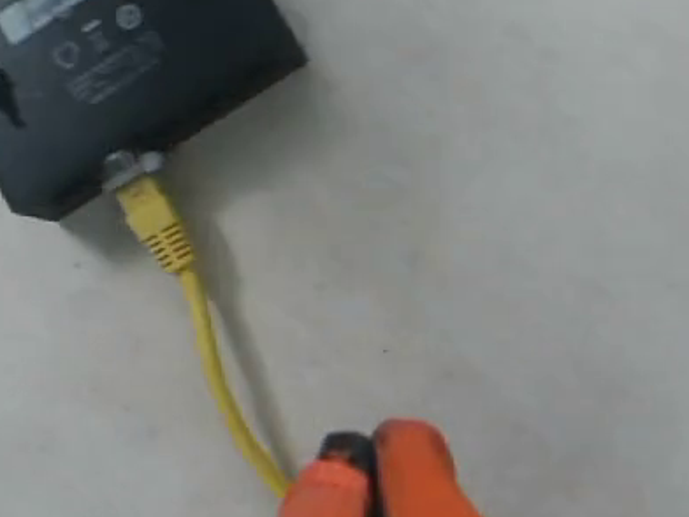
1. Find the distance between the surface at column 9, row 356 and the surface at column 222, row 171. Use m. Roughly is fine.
~0.08 metres.
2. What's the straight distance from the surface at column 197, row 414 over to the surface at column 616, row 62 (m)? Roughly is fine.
~0.15 metres.
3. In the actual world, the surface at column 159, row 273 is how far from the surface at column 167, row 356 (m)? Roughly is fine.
~0.02 metres.
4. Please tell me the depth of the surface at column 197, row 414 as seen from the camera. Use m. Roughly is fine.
~0.24 metres.
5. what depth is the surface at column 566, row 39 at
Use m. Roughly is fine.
~0.23 metres.
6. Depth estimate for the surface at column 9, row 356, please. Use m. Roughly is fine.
~0.25 metres.
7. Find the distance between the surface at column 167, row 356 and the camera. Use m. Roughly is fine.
~0.24 metres.
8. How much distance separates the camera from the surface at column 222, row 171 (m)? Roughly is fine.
~0.24 metres.
